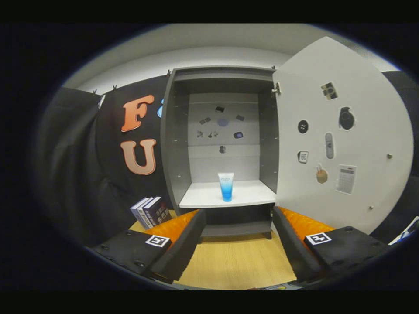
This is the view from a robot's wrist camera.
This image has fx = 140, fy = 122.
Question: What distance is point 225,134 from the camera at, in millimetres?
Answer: It's 743 millimetres away.

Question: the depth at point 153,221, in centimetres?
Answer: I'd say 57.5 centimetres.

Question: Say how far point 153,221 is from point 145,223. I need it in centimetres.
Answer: Approximately 6.3 centimetres.

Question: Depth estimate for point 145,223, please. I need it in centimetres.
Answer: I'd say 58.4 centimetres.

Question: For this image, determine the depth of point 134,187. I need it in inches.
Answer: The depth is 35.7 inches.

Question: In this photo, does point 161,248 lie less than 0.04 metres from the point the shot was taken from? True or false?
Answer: False.

